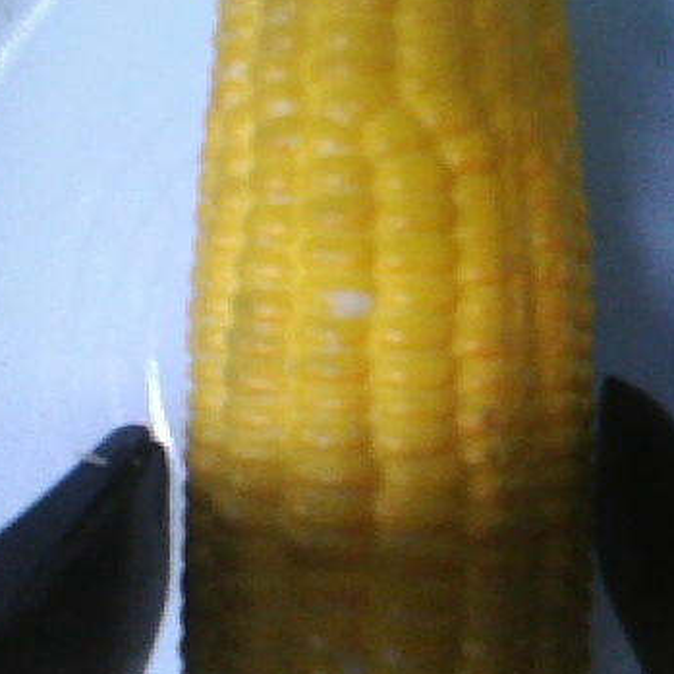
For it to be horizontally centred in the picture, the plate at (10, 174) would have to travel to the right.
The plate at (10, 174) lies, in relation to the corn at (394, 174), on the left side of it in the image.
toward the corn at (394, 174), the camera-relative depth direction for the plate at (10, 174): closer
